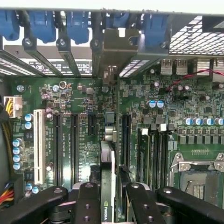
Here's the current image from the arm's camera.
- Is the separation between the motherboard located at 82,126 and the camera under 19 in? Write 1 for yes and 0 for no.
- 1
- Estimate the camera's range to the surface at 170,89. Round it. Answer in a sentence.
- Relative to the camera, the surface at 170,89 sits at a depth of 9 in.
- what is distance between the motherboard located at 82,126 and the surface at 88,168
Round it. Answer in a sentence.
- The distance from the motherboard located at 82,126 to the surface at 88,168 is 2 in.
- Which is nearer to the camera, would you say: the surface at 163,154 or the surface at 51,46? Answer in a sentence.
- Of the surface at 51,46 and the surface at 163,154, the one nearer the lens is the surface at 51,46.
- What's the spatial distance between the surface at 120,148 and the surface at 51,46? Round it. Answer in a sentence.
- The direct distance between the surface at 120,148 and the surface at 51,46 works out to 6 in.
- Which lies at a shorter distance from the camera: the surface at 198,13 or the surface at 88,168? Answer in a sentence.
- Comparing how far the surface at 198,13 and the surface at 88,168 are from the camera, the nearer is the surface at 198,13.
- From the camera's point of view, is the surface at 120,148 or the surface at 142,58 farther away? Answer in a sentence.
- Of the surface at 142,58 and the surface at 120,148, the more distant from the viewpoint is the surface at 120,148.
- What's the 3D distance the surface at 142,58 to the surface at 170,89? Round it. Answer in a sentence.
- Between the surface at 142,58 and the surface at 170,89, the distance is 4 in.
